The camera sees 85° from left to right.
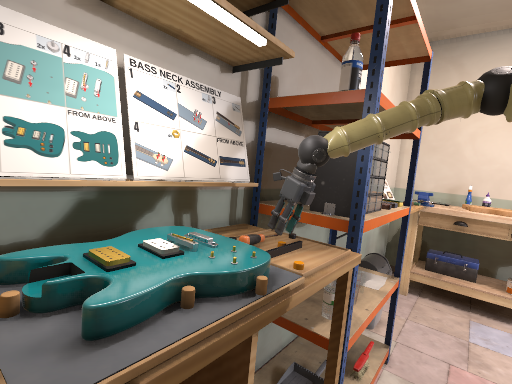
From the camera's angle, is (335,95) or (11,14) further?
(335,95)

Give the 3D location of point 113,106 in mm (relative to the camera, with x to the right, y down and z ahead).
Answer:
(-315, -189, 622)

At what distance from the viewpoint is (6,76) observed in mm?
481

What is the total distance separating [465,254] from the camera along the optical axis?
286.7 cm

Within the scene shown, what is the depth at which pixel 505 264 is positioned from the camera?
8.792 ft

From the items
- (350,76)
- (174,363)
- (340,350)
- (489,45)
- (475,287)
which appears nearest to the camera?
(174,363)

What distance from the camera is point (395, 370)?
1.625 m

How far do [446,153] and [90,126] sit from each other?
3347 millimetres

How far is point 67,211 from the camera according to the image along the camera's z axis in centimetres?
65.3

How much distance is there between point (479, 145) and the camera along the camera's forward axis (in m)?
2.786

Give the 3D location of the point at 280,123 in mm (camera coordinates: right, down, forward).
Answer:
(112, -313, 1285)

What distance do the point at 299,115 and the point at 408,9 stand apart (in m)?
0.597

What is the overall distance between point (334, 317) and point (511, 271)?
111.29 inches

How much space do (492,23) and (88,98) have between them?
11.466 ft

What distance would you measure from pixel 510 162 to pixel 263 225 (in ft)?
9.060

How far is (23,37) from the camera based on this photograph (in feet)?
1.666

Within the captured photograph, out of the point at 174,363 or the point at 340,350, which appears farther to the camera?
the point at 340,350

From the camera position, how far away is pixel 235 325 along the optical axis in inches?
16.34

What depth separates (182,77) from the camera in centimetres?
79.8

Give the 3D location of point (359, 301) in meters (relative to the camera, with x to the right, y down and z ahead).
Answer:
(0.476, 0.503, 1.292)

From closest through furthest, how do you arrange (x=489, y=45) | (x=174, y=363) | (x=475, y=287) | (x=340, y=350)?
(x=174, y=363)
(x=340, y=350)
(x=475, y=287)
(x=489, y=45)

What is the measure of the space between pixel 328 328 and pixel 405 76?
9.617ft

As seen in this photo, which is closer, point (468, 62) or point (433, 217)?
point (433, 217)
